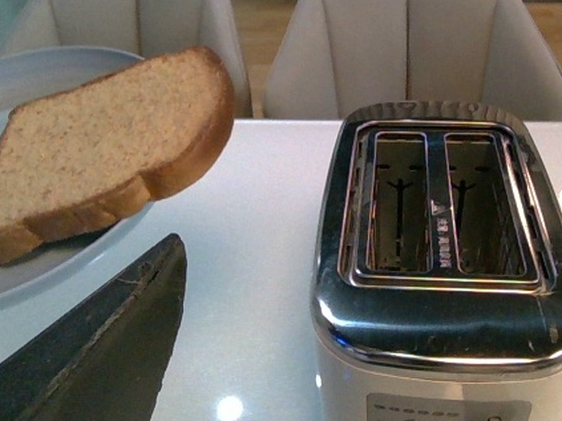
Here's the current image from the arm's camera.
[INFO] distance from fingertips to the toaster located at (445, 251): 21.2cm
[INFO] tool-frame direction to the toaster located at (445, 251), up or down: down
